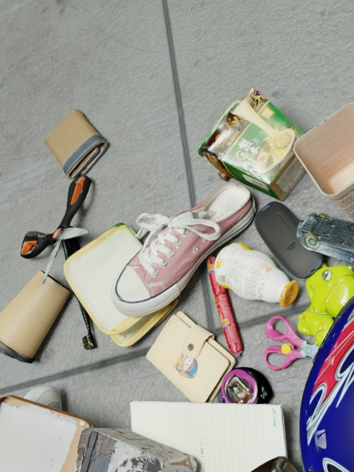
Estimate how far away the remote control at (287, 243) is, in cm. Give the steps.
Edges: (264, 205), (311, 275)
Actual size across the view ≈ 10.7 cm
Apparent size = √((311 − 264)² + (275 − 205)²) = 84 px
Focal length ≈ 600 px
Distance = focal length × actual size / apparent size = 600 × 10.7 / 84 = 76.4 cm
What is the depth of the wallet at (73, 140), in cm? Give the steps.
Edges: (57, 125), (93, 166)
Actual size across the view ≈ 9.5 cm
Apparent size = √((93 − 57)² + (166 − 125)²) = 55 px
Distance = focal length × actual size / apparent size = 600 × 9.5 / 55 = 103.6 cm
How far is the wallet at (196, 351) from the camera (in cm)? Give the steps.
Edges: (160, 331), (219, 390)
Actual size across the view ≈ 11.0 cm
Apparent size = √((219 − 160)² + (390 − 331)²) = 83 px
Distance = focal length × actual size / apparent size = 600 × 11.0 / 83 = 79.5 cm
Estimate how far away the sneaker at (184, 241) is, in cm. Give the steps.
Edges: (239, 184), (116, 308)
Actual size across the view ≈ 23.2 cm
Apparent size = √((239 − 116)² + (308 − 184)²) = 175 px
Distance = focal length × actual size / apparent size = 600 × 23.2 / 175 = 79.5 cm
